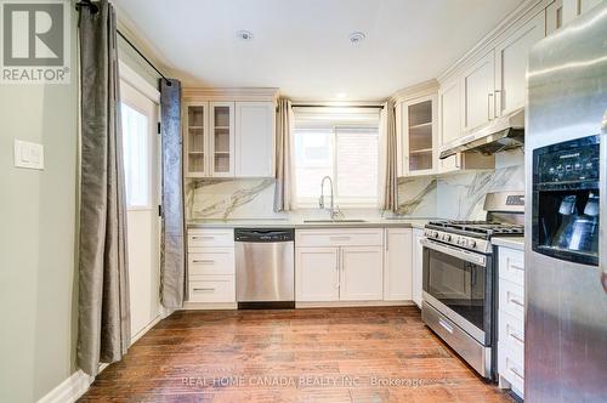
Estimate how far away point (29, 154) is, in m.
1.332
